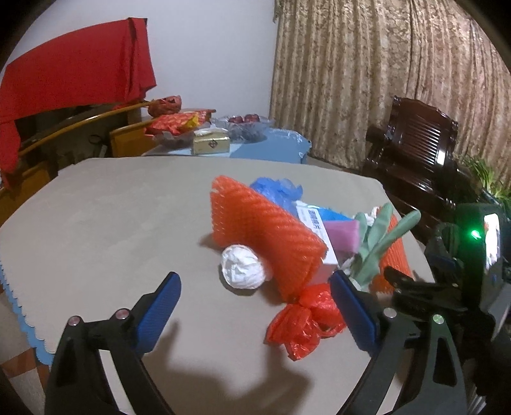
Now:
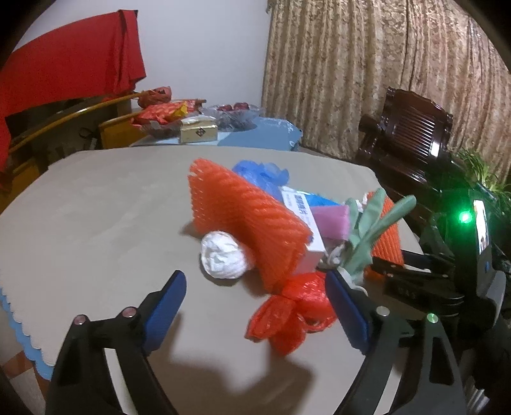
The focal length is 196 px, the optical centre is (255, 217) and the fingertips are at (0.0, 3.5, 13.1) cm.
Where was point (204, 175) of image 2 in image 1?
[225, 192]
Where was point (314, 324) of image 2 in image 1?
[327, 330]
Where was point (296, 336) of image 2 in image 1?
[310, 341]
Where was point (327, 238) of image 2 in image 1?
[339, 251]
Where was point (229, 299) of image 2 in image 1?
[248, 307]
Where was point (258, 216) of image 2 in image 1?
[279, 232]
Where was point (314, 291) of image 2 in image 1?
[328, 300]
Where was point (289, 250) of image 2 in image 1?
[307, 264]
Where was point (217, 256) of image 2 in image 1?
[238, 268]
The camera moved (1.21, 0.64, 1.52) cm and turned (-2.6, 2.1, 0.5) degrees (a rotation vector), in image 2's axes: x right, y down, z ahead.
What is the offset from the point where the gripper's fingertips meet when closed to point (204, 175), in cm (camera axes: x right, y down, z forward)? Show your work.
In image 1: (225, 192)
Lens distortion: too large to triangulate
Depth by eye ≈ 18.7 cm
Right of the camera ≈ -5.1 cm
Down from the camera ≈ -4.2 cm
From the fingertips = (right, down, depth) − fingertips = (-5.1, -4.2, 18.7) − (0.0, 3.5, 13.1) = (-5.1, -7.7, 5.6) cm
Between the fingers? no
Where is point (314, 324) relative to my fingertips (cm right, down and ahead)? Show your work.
In image 1: (327, 330)
Lens distortion: too large to triangulate
Depth by eye ≈ 15.1 cm
Right of the camera ≈ 5.3 cm
Down from the camera ≈ 9.6 cm
From the fingertips = (right, down, depth) − fingertips = (5.3, 9.6, 15.1) − (0.0, 3.5, 13.1) = (5.3, 6.1, 2.0) cm
Between the fingers? no
